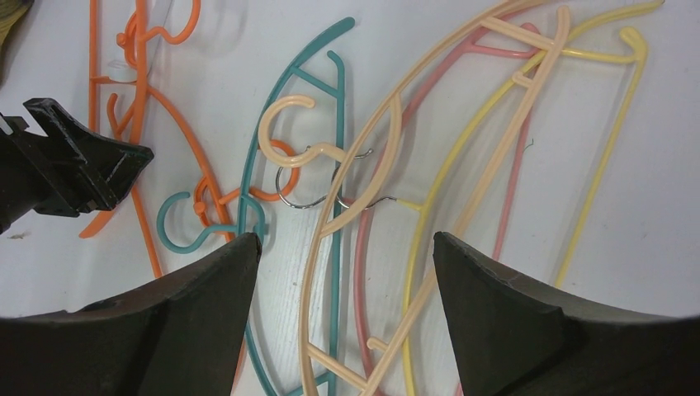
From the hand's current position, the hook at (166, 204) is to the left.
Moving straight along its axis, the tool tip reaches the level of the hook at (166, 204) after 13.9 cm.
